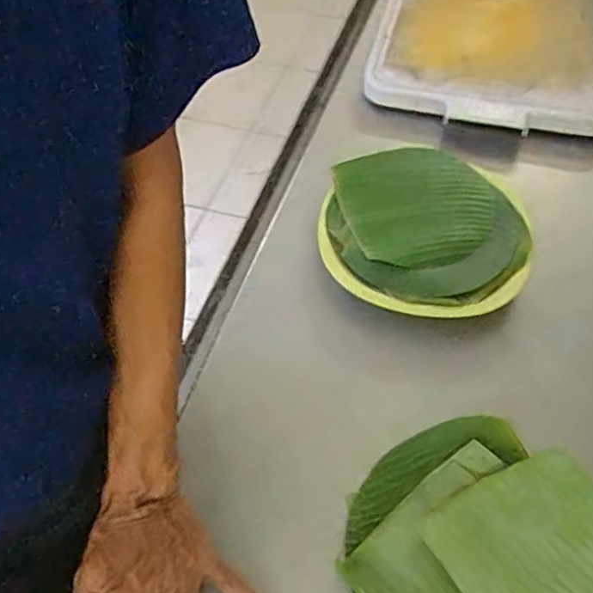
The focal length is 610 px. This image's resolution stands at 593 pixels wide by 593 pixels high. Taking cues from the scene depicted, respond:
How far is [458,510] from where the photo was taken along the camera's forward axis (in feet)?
1.646

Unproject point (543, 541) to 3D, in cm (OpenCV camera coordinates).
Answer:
(20.1, 19.9, 48.3)

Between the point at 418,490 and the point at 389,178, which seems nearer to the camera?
the point at 418,490

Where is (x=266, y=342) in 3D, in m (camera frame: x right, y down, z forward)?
(-0.032, 0.050, 0.666)

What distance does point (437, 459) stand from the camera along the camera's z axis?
53.7cm

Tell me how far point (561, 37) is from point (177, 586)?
99.2 centimetres

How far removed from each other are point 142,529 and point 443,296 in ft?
1.178

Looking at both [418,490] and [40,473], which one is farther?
[418,490]

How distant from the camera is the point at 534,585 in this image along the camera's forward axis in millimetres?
467

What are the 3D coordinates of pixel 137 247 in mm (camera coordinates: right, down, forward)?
(-108, -34, 421)

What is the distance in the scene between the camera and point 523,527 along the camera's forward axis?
48.9 centimetres

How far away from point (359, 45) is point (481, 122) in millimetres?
259

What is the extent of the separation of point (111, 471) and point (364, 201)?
416 mm

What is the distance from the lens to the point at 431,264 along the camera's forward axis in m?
0.664

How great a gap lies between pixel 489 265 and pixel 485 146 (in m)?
0.250

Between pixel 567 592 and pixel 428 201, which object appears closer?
pixel 567 592

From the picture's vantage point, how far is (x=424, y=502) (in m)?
0.511

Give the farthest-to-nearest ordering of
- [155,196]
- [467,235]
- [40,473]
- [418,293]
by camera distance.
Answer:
1. [467,235]
2. [418,293]
3. [40,473]
4. [155,196]

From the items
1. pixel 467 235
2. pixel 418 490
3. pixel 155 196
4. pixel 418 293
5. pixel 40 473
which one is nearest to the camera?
pixel 155 196

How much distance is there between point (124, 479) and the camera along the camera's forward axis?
48.7 centimetres

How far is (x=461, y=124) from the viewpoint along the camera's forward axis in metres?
0.831

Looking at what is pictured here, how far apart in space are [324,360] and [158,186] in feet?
1.030

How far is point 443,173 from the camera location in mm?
757
